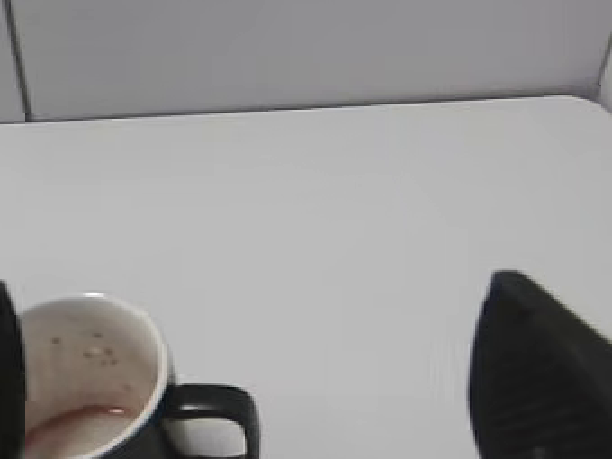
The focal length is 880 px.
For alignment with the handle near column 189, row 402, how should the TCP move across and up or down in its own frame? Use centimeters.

Left 2.0 centimeters / down 14.2 centimeters

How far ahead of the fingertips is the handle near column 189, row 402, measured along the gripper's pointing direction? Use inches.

About 6.4 inches

